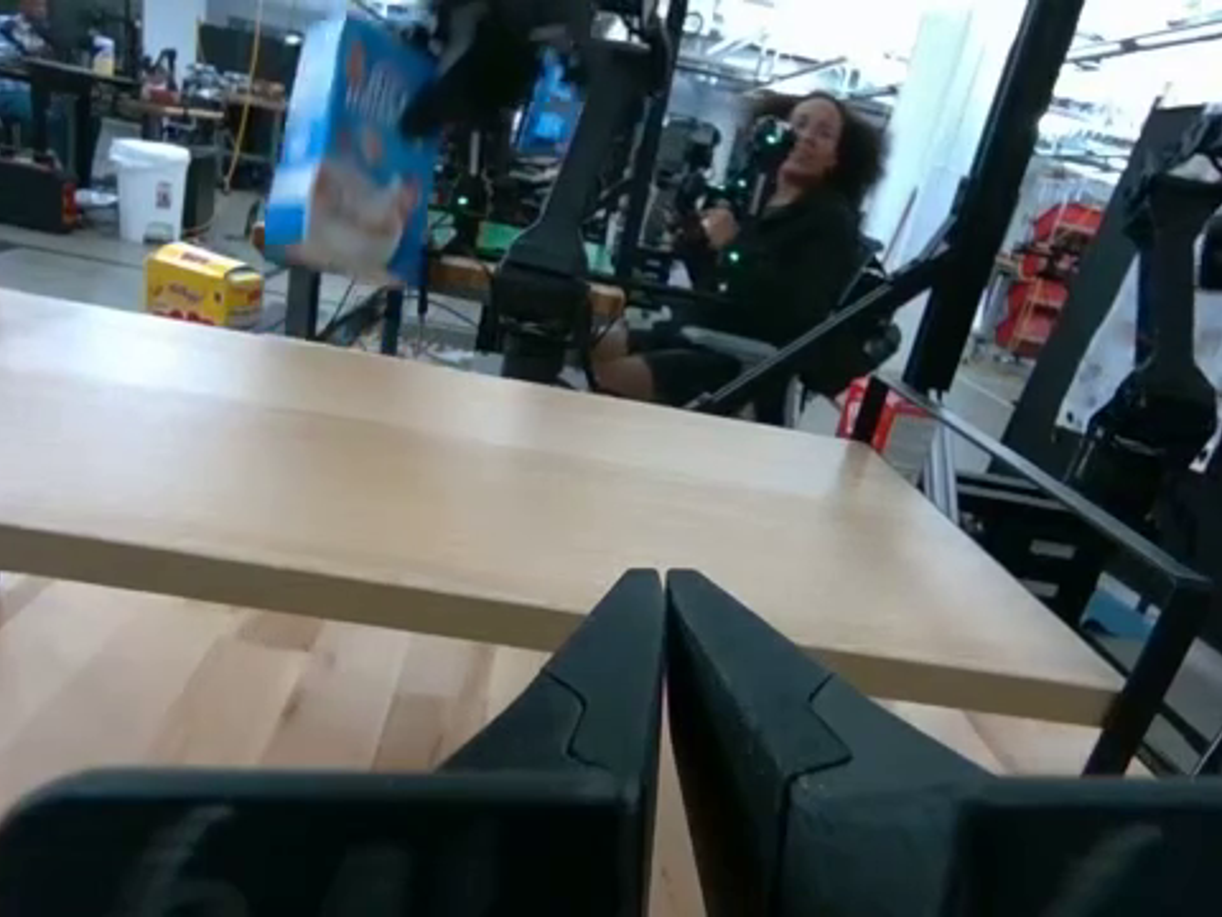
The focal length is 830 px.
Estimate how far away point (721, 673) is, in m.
0.076
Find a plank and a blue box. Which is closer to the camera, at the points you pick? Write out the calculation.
Plank: pixel (26, 434), depth ≈ 21.6 cm
Blue box: pixel (350, 192), depth ≈ 45.0 cm
Comparison: 21.6 < 45.0
Answer: plank
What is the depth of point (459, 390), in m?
0.337
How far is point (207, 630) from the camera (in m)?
0.396
